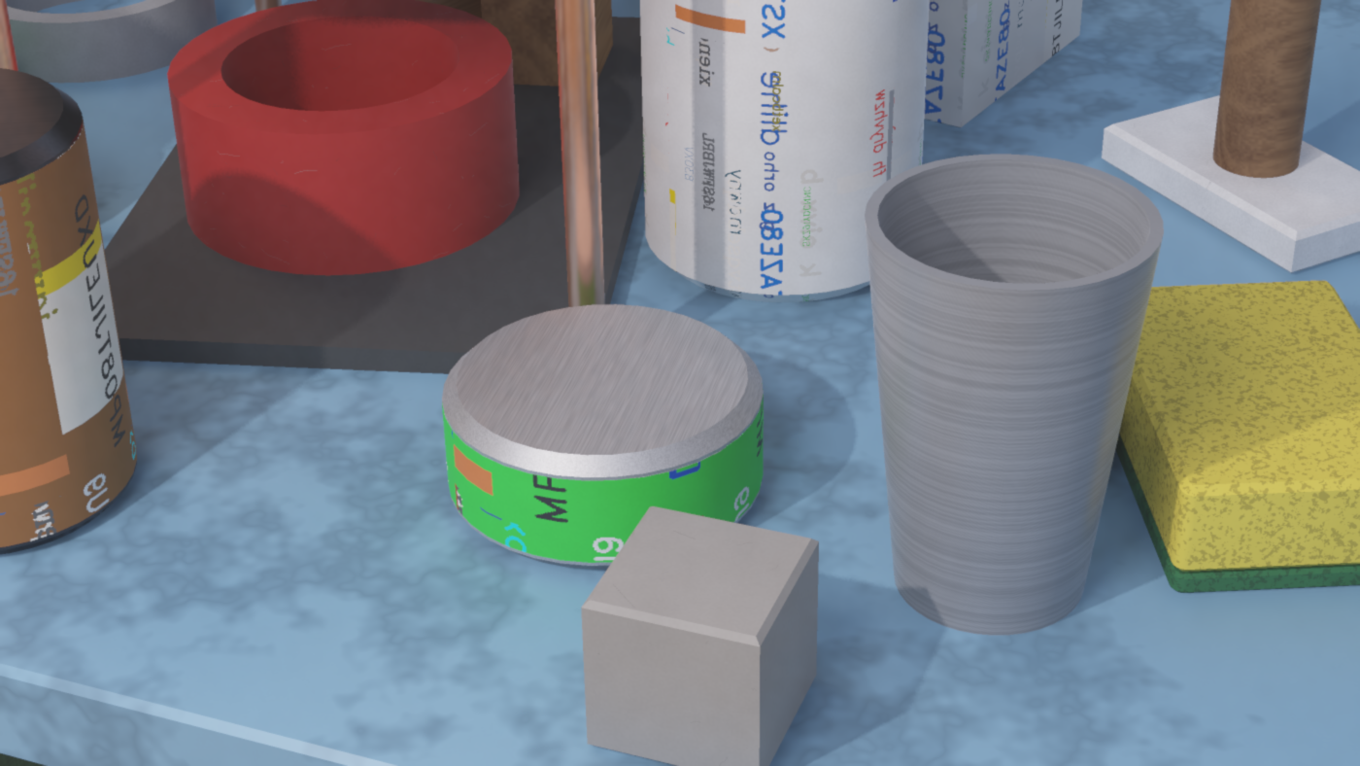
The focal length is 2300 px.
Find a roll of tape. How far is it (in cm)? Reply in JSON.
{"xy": [346, 161], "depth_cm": 69.6}
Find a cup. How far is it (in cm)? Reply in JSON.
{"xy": [1003, 375], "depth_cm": 52.0}
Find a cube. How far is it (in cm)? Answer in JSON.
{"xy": [700, 641], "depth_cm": 50.5}
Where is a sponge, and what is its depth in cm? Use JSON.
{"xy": [1247, 435], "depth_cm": 58.5}
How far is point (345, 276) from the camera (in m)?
0.715
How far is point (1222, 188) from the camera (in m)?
0.742
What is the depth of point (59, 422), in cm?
59.0
